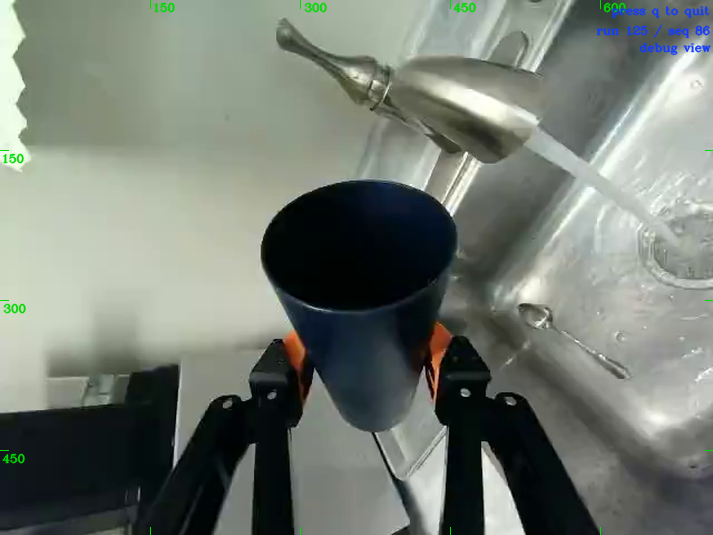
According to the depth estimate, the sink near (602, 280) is 419 millimetres from the camera.
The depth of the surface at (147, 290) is 443 millimetres.
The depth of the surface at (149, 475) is 334 millimetres.
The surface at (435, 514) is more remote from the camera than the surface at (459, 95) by 229 millimetres.
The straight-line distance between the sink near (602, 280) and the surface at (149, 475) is 702 millimetres.
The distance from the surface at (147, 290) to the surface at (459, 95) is 526 millimetres.
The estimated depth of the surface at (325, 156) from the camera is 436 millimetres.
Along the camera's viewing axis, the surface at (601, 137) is 405 millimetres out.
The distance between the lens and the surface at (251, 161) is 396 millimetres.
